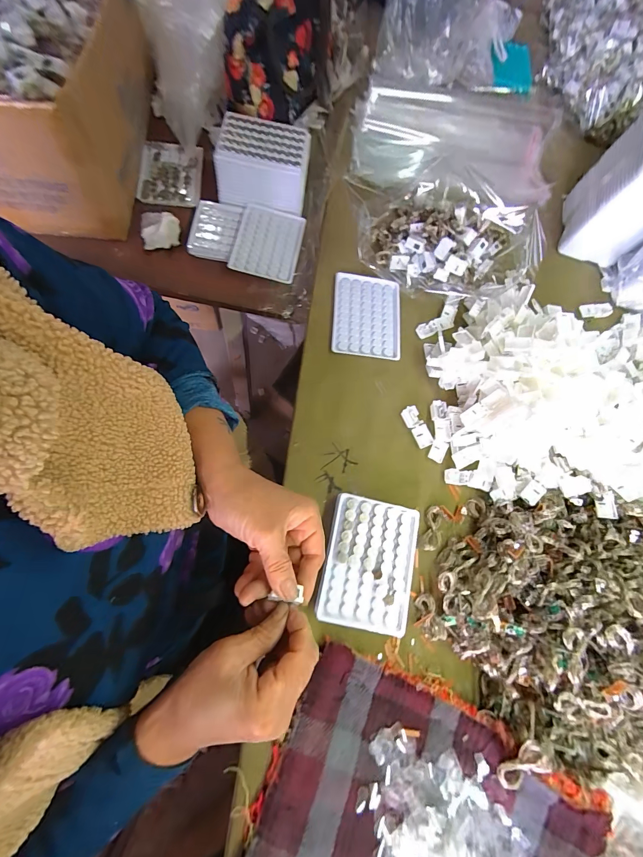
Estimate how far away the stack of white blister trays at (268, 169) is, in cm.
52.5
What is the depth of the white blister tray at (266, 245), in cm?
52.2
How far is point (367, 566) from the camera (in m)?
0.36
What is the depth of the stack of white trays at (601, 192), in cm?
52.7
